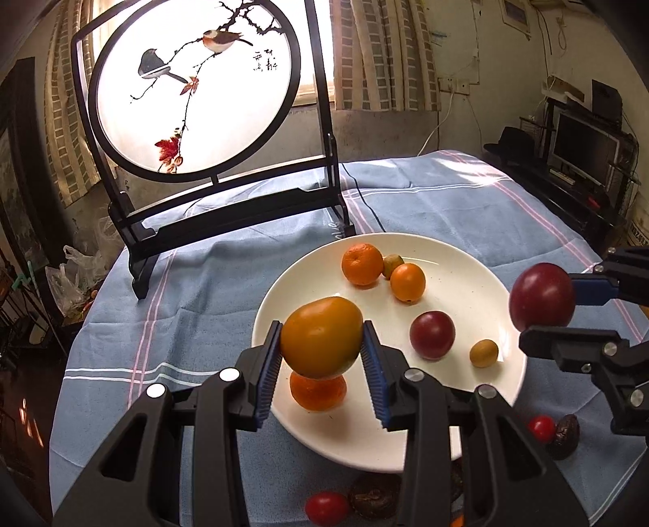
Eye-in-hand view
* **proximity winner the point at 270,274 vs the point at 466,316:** the point at 466,316
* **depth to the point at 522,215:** 342mm
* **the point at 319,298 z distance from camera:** 267mm
